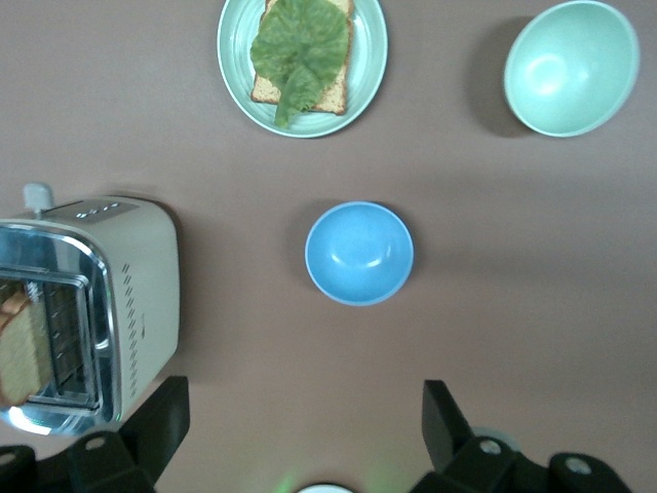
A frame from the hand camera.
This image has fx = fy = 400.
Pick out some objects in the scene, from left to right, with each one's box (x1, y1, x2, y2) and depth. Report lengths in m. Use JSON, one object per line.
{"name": "silver toaster", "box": [0, 184, 180, 434], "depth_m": 0.390}
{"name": "bread slice", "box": [0, 291, 51, 407], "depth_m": 0.407}
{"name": "light green plate", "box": [218, 0, 388, 138], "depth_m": 0.469}
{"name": "bread slice", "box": [250, 0, 354, 115], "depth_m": 0.474}
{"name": "green lettuce leaf", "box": [250, 0, 349, 127], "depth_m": 0.455}
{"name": "blue bowl", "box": [305, 201, 414, 306], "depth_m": 0.541}
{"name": "mint green bowl", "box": [504, 1, 640, 138], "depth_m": 0.460}

